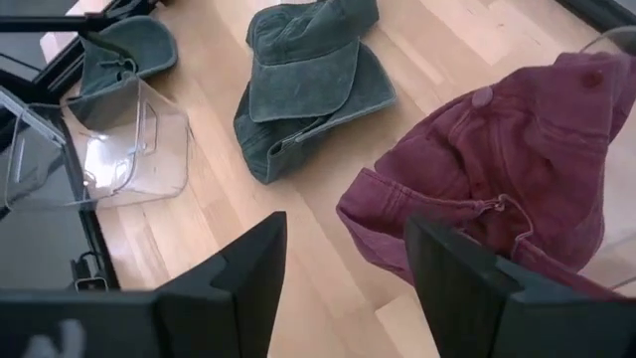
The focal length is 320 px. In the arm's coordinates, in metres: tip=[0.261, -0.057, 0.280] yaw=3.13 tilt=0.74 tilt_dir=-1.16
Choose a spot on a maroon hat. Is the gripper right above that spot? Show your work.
Maroon hat: at (493, 169)
Where the gripper would land: (389, 254)
Error right in the picture ≈ 0.073 m
Error up in the picture ≈ 0.065 m
Picture right, in the arm's axes = (cos(yaw), sin(yaw)) = (cos(3.13), sin(3.13)) = (-1.000, 0.012)
Picture up, in the arm's axes = (-sin(yaw), cos(yaw)) = (-0.012, -1.000)
Move = error right × picture right + error up × picture up = 0.073 × (-1.000, 0.012) + 0.065 × (-0.012, -1.000) = (-0.074, -0.064) m
Target = tip + move = (0.261, -0.057) + (-0.074, -0.064) = (0.187, -0.121) m
Distance to move = √((-0.074)² + (-0.064)²) = 0.098 m
Lined up (within 0.02 m)? 0.098 ≥ 0.02, so no
